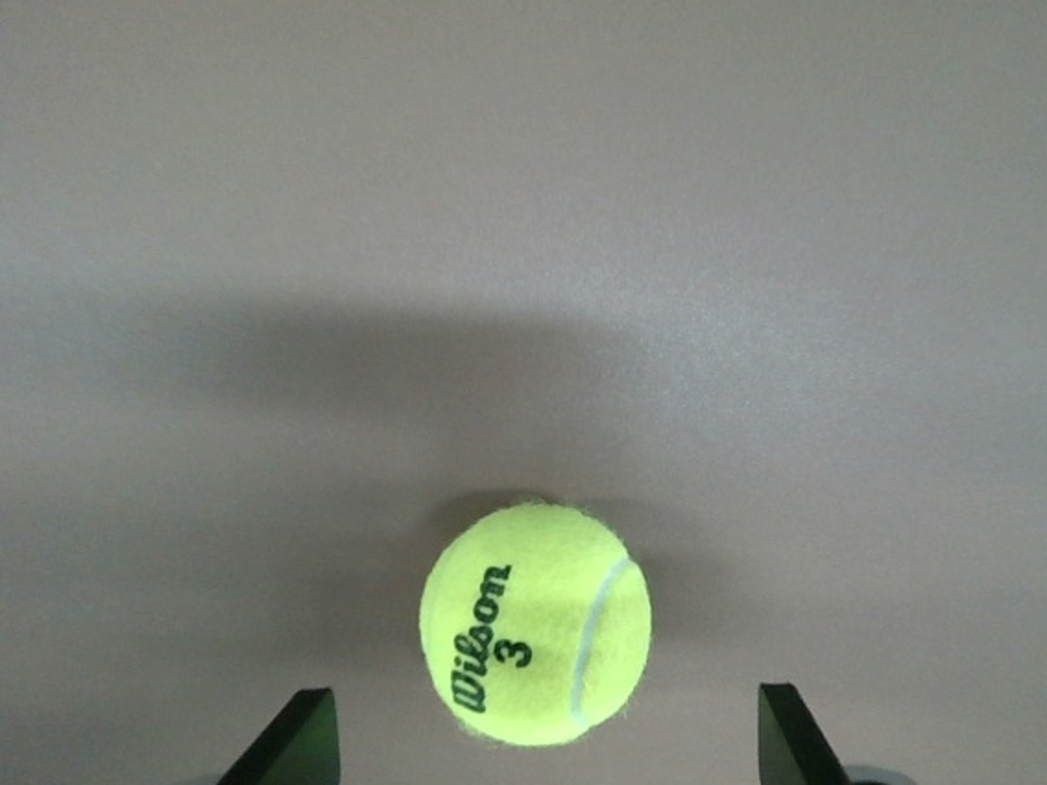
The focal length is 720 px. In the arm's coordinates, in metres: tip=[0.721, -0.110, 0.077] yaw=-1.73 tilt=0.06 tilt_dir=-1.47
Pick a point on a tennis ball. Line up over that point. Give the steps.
Tennis ball: at (536, 612)
Going straight down, the gripper lands at: (548, 657)
Gap right in the picture: about -0.003 m
Gap up in the picture: about 0.012 m
Picture right, in the arm's axes = (cos(yaw), sin(yaw)) = (cos(-1.73), sin(-1.73)) = (-0.159, -0.987)
Picture up, in the arm's axes = (-sin(yaw), cos(yaw)) = (0.987, -0.159)
Move = gap right * picture right + gap up * picture up = -0.003 * (-0.159, -0.987) + 0.012 * (0.987, -0.159) = (0.012, 0.001) m
Goal = tip + move = (0.721, -0.110) + (0.012, 0.001) = (0.733, -0.109) m
Length of the move = sqrt(0.012^2 + 0.001^2) = 0.012 m
Lined up before the move (within 0.02 m)? 0.012 < 0.02, so yes
